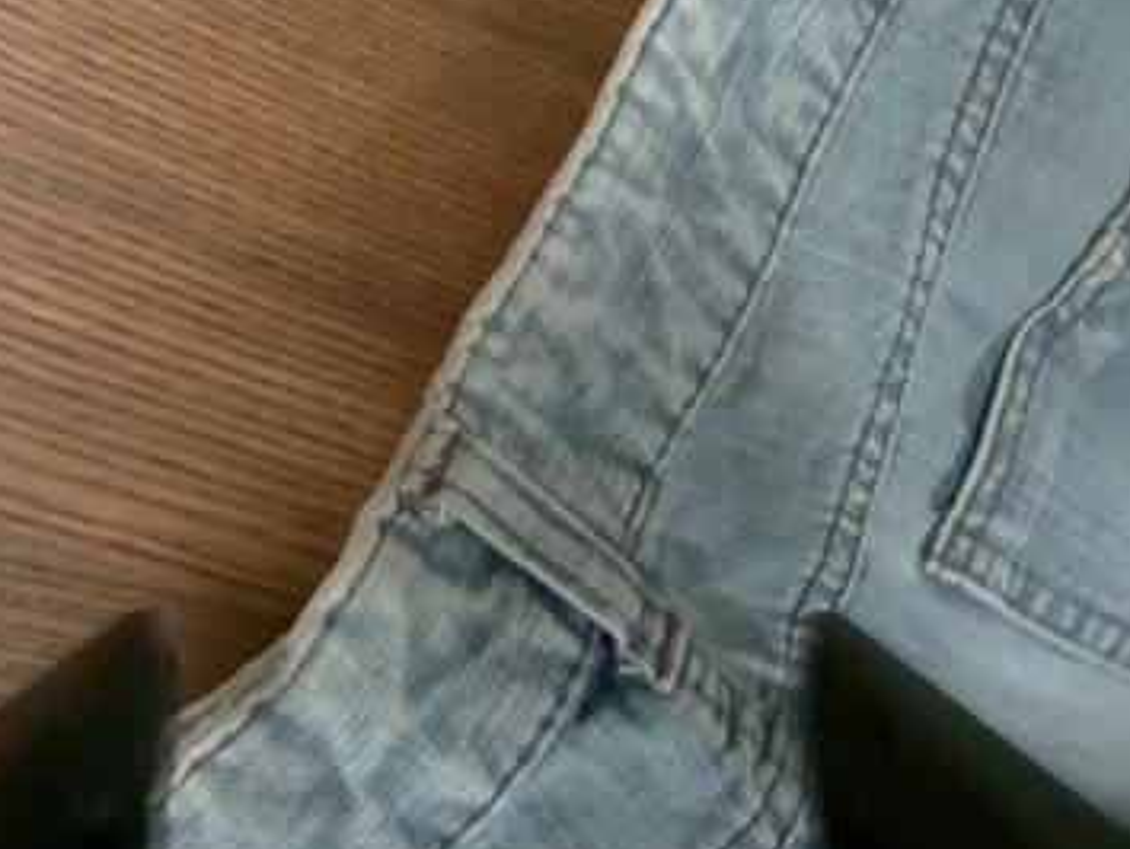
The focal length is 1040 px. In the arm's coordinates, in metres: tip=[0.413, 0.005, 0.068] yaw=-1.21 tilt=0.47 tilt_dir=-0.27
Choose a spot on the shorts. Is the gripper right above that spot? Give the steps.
Shorts: pixel (1003, 199)
Spot straight below the gripper: (348, 462)
Error right in the image: about 0.127 m
Error up in the image: about 0.045 m
Image right, in the arm's axes = (cos(yaw), sin(yaw)) = (cos(-1.21), sin(-1.21)) = (0.353, -0.936)
Image up, in the arm's axes = (-sin(yaw), cos(yaw)) = (0.936, 0.353)
Move = error right * image right + error up * image up = 0.127 * (0.353, -0.936) + 0.045 * (0.936, 0.353) = (0.087, -0.103) m
Target = tip + move = (0.413, 0.005) + (0.087, -0.103) = (0.500, -0.098) m
Distance to move = sqrt(0.087^2 + (-0.103)^2) = 0.135 m
Lined up (within 0.02 m)? 0.135 >= 0.02, so no
